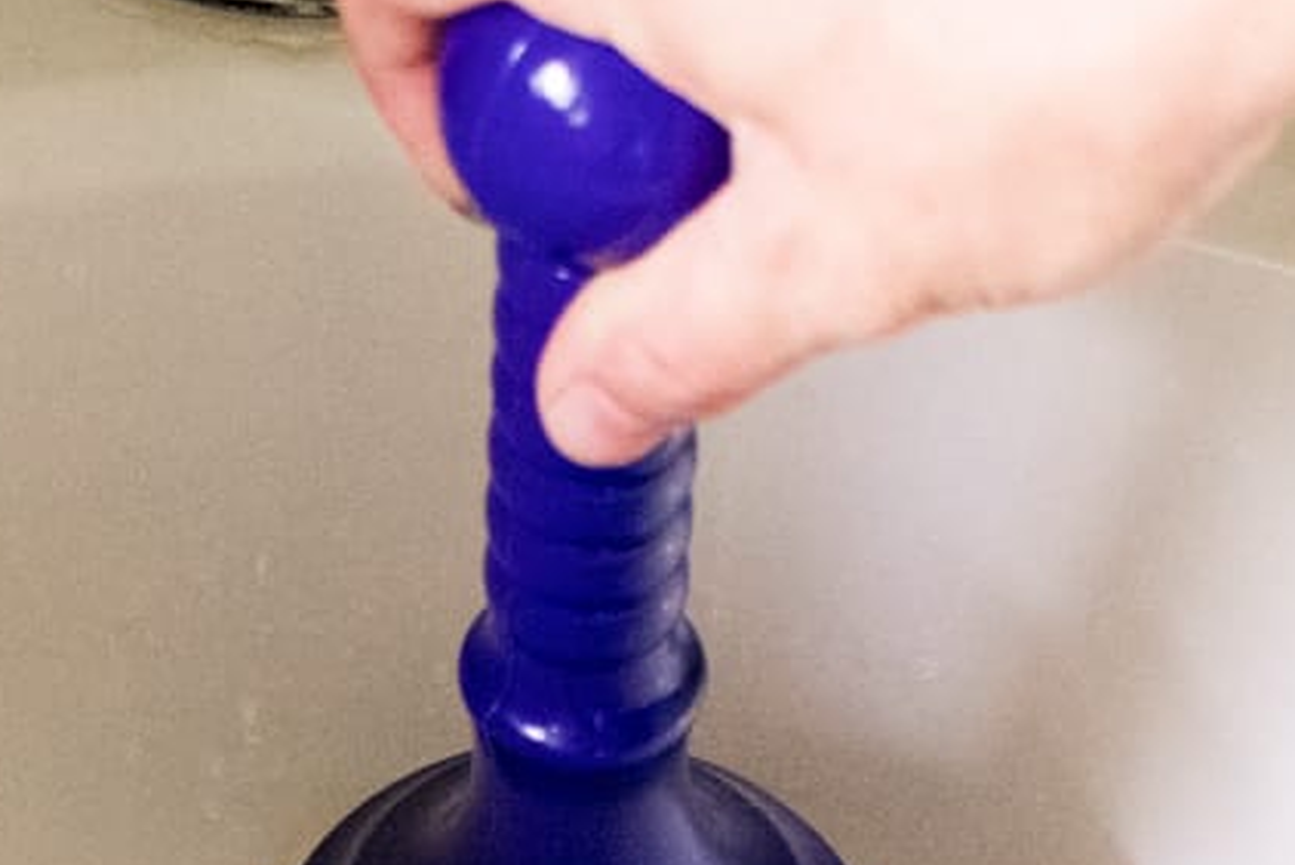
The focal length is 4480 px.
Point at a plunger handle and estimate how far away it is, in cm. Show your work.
Position in the image: (552, 512)
Edge pixels: (558, 32), (589, 777)
Apparent size = sqrt((589 - 558)^2 + (777 - 32)^2) = 746 px
True size: about 11.9 cm
Depth = focal length * true size / apparent size = 4480 * 11.9 / 746 = 71.5 cm
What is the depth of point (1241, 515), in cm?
86.9
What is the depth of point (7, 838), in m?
0.898
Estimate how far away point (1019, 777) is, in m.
0.908
